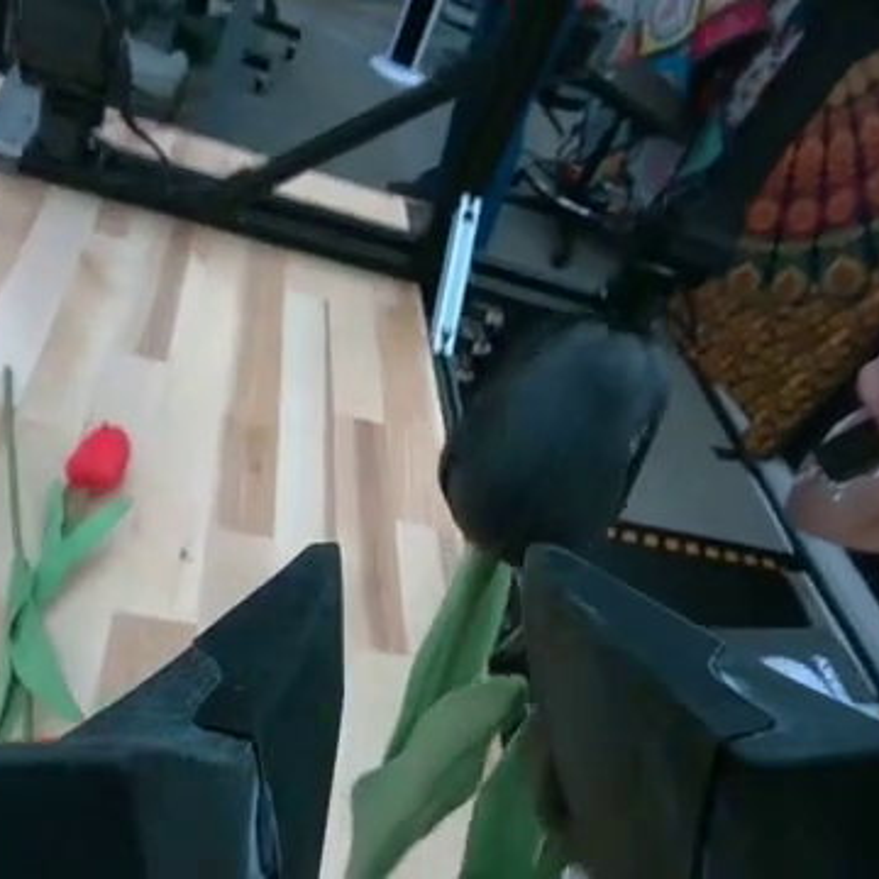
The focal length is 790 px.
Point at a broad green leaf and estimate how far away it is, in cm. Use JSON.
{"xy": [37, 662], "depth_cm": 38.8}
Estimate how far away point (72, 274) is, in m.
0.639
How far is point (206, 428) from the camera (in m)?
0.570
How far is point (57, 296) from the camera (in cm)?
61.6
